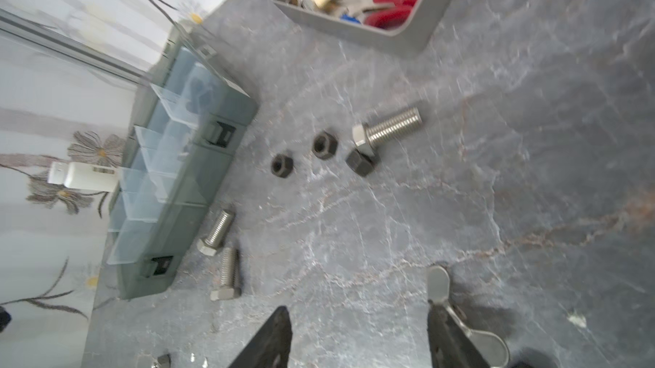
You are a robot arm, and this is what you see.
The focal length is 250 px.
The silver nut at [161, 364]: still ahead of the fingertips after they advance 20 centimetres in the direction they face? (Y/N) N
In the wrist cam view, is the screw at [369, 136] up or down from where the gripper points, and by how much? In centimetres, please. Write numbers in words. Up three centimetres
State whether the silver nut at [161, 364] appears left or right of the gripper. Left
